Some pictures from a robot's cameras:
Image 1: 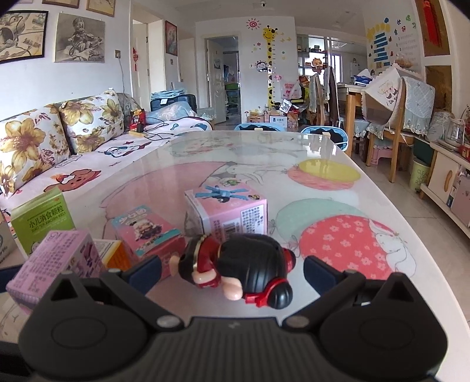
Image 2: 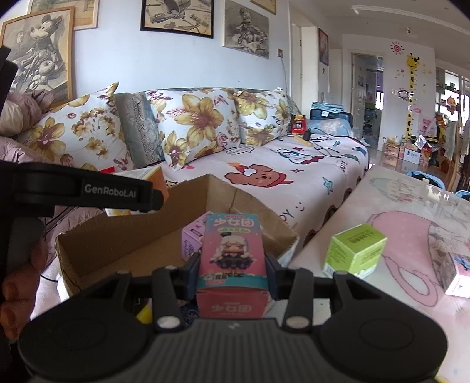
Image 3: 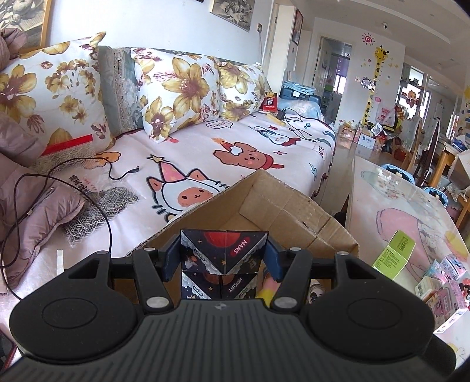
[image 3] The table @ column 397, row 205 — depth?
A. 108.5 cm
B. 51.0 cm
B
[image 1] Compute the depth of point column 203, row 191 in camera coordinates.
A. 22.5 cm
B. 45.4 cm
A
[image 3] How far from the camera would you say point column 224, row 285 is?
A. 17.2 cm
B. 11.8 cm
B
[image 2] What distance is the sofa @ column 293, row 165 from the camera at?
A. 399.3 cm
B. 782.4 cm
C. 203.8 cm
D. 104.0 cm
D
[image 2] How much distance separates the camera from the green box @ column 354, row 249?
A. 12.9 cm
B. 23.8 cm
B
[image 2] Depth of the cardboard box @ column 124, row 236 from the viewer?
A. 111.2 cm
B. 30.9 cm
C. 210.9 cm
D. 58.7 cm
B
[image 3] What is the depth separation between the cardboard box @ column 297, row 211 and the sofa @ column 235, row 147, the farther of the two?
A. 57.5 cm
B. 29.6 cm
A
